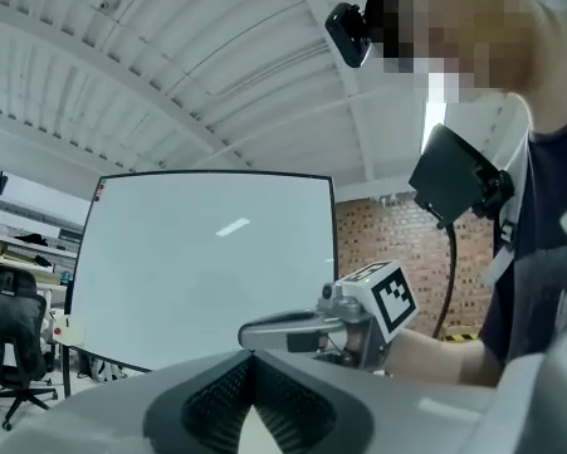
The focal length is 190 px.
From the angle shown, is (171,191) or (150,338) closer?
(150,338)

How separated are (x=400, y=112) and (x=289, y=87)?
3.692 ft

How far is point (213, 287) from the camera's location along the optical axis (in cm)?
65.6

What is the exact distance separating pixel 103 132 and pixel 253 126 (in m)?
1.794

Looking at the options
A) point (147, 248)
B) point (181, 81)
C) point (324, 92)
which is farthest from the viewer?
point (324, 92)

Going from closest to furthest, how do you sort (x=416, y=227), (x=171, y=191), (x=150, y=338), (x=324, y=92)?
(x=150, y=338) → (x=171, y=191) → (x=324, y=92) → (x=416, y=227)

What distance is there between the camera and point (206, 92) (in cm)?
151.2

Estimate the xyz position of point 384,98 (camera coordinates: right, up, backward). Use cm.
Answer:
(97.1, 121.2, -161.2)

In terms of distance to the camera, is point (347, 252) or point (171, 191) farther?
point (347, 252)

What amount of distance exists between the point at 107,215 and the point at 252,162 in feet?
6.795

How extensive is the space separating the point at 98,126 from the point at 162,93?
98.1 centimetres

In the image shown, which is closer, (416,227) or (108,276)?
(108,276)

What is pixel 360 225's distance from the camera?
8.275 feet

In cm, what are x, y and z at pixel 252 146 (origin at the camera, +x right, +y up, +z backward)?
(-35.8, 99.3, -226.3)

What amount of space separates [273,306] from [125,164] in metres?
2.961

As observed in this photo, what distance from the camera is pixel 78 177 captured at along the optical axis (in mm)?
1902

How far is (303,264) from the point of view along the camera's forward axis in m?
0.737

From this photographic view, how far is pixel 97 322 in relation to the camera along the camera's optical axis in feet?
1.676

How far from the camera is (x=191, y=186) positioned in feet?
2.574

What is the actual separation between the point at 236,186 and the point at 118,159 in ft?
8.343

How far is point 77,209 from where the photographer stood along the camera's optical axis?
7.665 feet

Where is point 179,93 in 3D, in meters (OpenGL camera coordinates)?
(-0.905, 1.289, -1.461)

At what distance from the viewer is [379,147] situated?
7.318 feet
